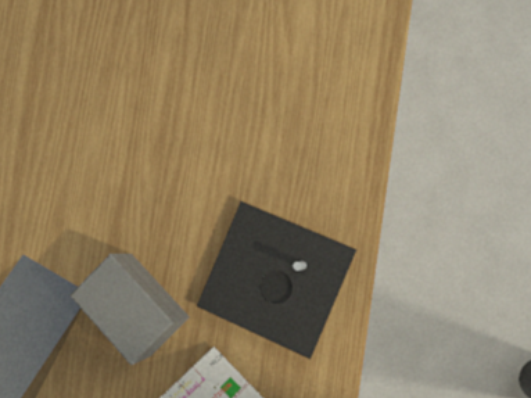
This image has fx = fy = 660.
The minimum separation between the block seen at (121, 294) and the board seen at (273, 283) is 0.5 inches.
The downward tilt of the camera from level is 80 degrees.
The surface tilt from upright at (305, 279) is 90 degrees.
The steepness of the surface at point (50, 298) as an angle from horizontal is 19 degrees.
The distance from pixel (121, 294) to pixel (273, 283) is 4.6 inches.
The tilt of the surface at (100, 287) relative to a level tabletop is 0 degrees.
